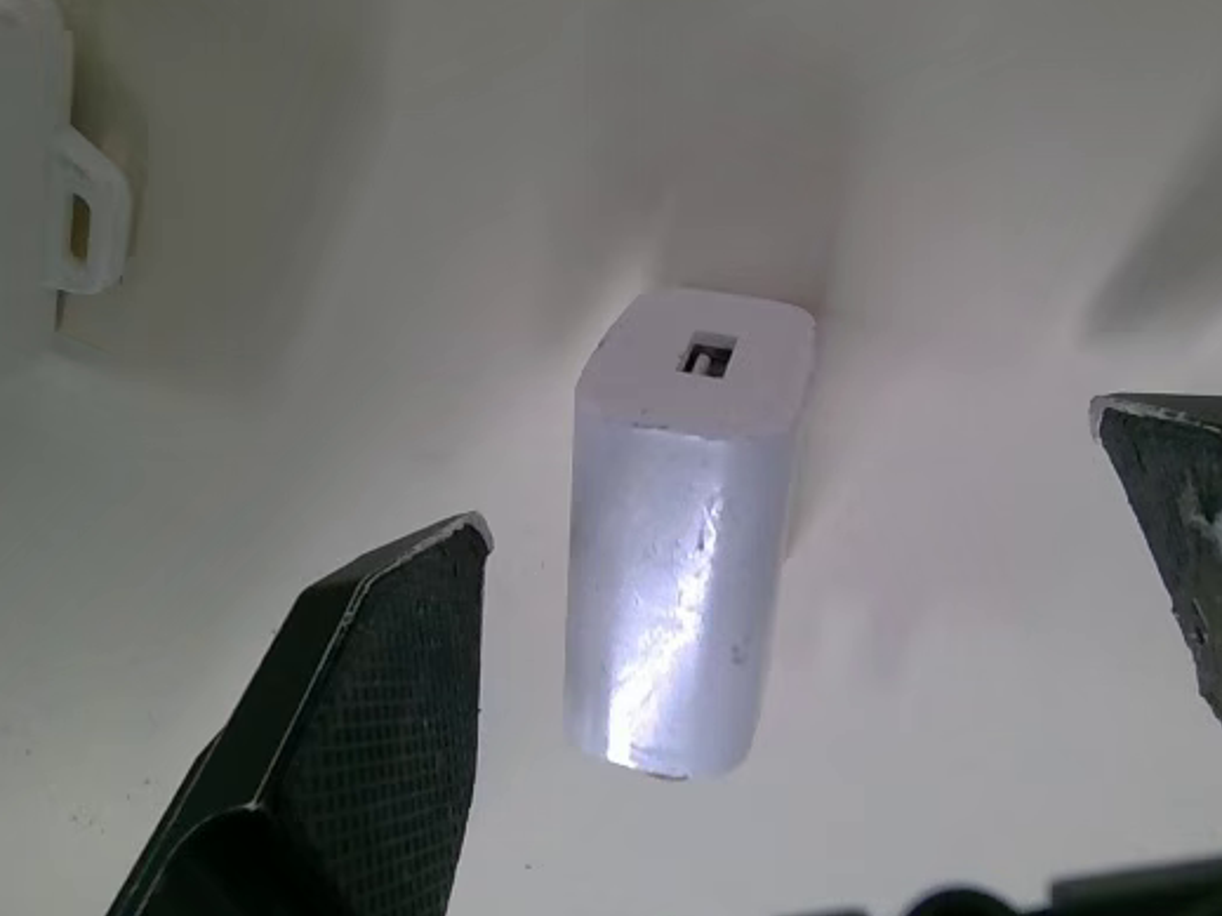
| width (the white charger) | 2cm |
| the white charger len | 6cm |
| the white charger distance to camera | 10cm |
